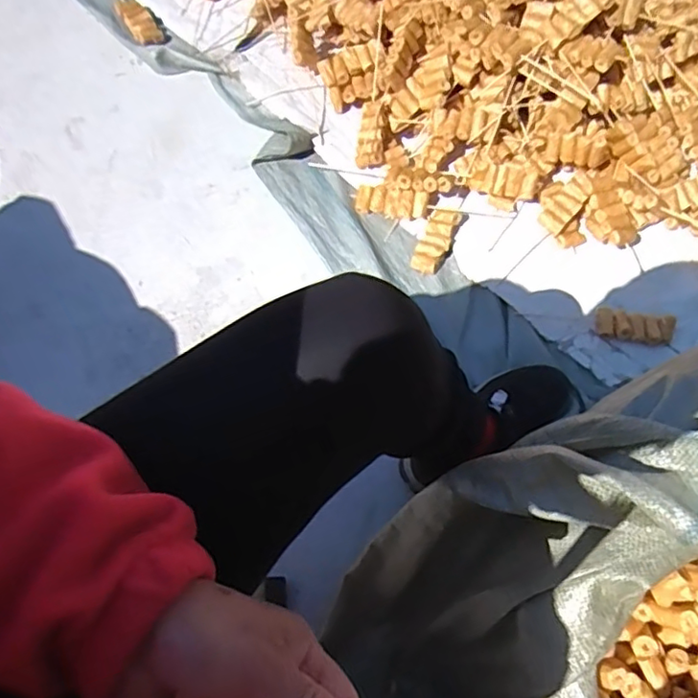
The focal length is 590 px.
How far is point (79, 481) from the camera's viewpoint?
0.281 metres

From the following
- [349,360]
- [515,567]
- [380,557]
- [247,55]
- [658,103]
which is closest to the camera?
[349,360]

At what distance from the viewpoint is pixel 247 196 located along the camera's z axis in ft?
3.242

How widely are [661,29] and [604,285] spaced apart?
39.1cm

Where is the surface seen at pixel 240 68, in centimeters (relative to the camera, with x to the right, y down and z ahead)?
(-18.5, -47.9, 107.9)

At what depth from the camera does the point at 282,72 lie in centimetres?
105.7

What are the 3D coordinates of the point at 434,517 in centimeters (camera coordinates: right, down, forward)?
(8.5, 16.6, 56.5)

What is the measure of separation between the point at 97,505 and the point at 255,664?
0.103 meters

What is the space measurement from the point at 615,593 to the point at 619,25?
802mm

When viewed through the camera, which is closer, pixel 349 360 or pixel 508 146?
pixel 349 360

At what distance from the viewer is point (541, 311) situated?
844mm

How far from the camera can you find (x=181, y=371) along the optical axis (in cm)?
40.9

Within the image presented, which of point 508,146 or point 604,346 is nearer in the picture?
point 604,346

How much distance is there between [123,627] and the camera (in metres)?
0.256

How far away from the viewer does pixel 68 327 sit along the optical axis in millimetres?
920

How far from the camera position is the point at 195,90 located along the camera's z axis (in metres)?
1.095

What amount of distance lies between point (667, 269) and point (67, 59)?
1.091 meters

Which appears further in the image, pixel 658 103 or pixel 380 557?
pixel 658 103

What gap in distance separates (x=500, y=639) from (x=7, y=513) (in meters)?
0.451

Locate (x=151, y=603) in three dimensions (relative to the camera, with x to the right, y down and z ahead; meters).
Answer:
(-0.087, 0.114, 0.258)

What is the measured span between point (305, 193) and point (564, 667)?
760 millimetres

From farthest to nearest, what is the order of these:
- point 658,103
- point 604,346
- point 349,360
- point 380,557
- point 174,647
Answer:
point 658,103
point 604,346
point 380,557
point 349,360
point 174,647

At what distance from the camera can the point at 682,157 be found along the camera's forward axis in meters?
0.894
